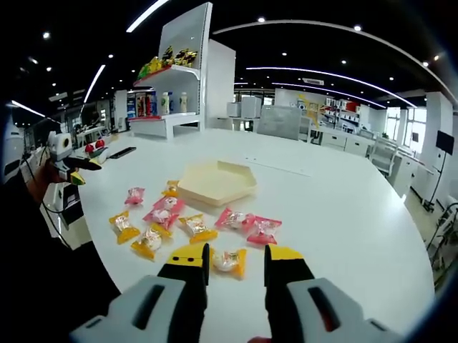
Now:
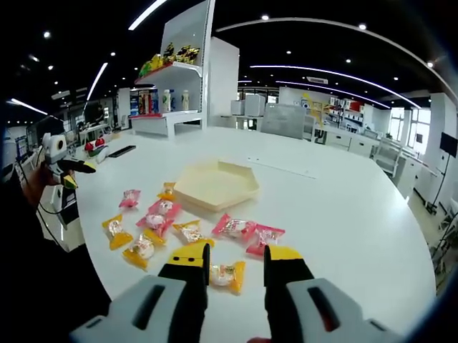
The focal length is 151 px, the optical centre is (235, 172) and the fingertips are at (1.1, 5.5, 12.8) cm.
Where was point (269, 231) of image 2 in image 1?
[267, 222]
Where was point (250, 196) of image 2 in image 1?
[249, 192]
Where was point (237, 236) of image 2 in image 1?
[238, 227]
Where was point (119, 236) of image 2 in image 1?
[127, 231]
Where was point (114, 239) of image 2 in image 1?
[122, 233]
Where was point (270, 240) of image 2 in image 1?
[268, 229]
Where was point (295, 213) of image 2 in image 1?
[291, 207]
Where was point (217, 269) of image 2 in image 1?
[222, 256]
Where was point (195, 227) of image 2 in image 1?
[199, 220]
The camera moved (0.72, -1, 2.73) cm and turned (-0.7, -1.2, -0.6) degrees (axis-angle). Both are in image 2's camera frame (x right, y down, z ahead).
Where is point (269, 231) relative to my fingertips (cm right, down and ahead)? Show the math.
In image 1: (267, 222)
Lens distortion: too large to triangulate
Depth by eye ≈ 23.1 cm
Right of the camera ≈ 5.7 cm
Down from the camera ≈ 9.9 cm
From the fingertips = (right, down, depth) - fingertips = (5.7, 9.9, 23.1) - (1.1, 5.5, 12.8) = (4.6, 4.4, 10.3) cm
If I closed now, would that point be between the fingertips? no
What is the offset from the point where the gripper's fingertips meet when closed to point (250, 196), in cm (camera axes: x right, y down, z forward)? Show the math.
In image 1: (249, 192)
Lens distortion: small
Without the rotation = (249, 192) rotated by (0.7, 1.2, 0.6) degrees = (252, 190)
Shift in y = 190 - 196 = -6 px, too small to triangulate
Depth by eye ≈ 34.5 cm
Right of the camera ≈ 3.5 cm
Down from the camera ≈ 5.7 cm
From the fingertips = (right, down, depth) - fingertips = (3.5, 5.7, 34.5) - (1.1, 5.5, 12.8) = (2.4, 0.2, 21.7) cm
If I closed now, would that point be between the fingertips? no
